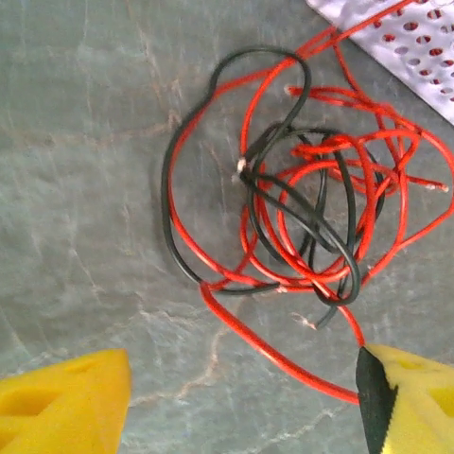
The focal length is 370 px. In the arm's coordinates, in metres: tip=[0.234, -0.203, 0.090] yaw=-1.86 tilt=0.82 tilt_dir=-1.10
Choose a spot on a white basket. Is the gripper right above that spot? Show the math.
White basket: at (413, 43)
Where the gripper would land: (130, 323)
Error right in the picture ≈ 0.167 m
Error up in the picture ≈ 0.161 m
Picture right, in the arm's axes = (cos(yaw), sin(yaw)) = (cos(-1.86), sin(-1.86)) = (-0.285, -0.958)
Picture up, in the arm's axes = (-sin(yaw), cos(yaw)) = (0.958, -0.285)
Move = error right · picture right + error up · picture up = 0.167 · (-0.285, -0.958) + 0.161 · (0.958, -0.285) = (0.107, -0.206) m
New position = tip + move = (0.234, -0.203) + (0.107, -0.206) = (0.341, -0.409) m
Length of the move = √(0.107² + (-0.206)²) = 0.232 m
Lined up (within 0.02 m)? 0.232 ≥ 0.02, so no
